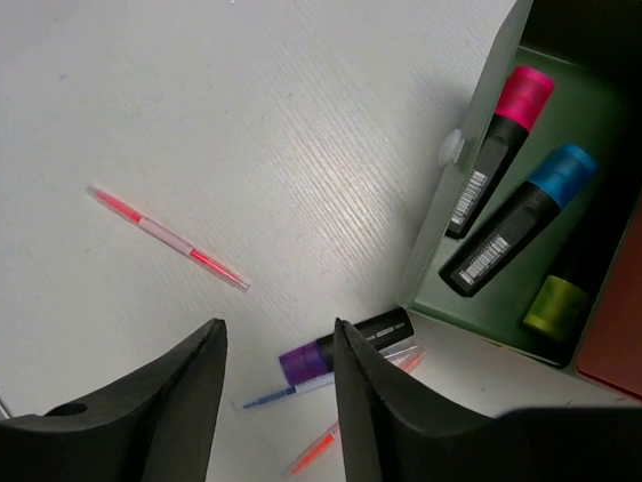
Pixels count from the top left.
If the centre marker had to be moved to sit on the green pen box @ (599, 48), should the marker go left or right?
right
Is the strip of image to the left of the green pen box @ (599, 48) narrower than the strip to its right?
no
